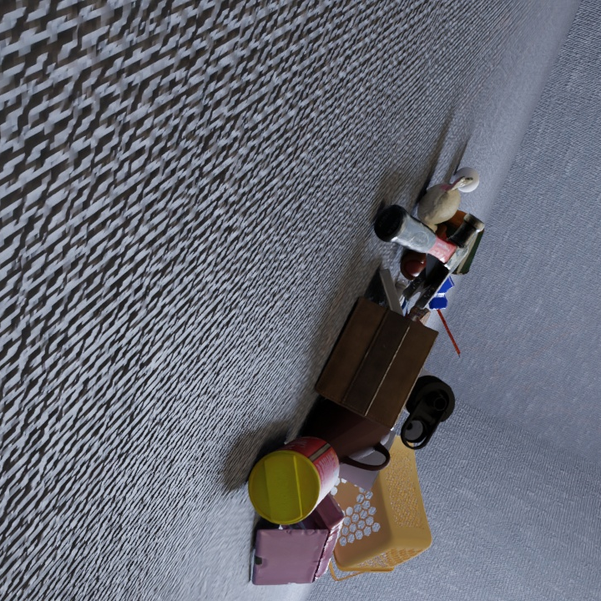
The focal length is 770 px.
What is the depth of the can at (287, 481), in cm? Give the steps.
Opposite edges: (248, 480), (338, 480)
True size ≈ 8.9 cm
Apparent size = 338 - 248 = 90 px
Depth = focal length * true size / apparent size = 770 * 8.9 / 90 = 76.1 cm
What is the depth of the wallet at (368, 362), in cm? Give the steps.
Opposite edges: (396, 312), (348, 410)
True size ≈ 12.0 cm
Apparent size = sqrt((396 - 348)^2 + (410 - 312)^2) = 109 px
Depth = focal length * true size / apparent size = 770 * 12.0 / 109 = 84.8 cm
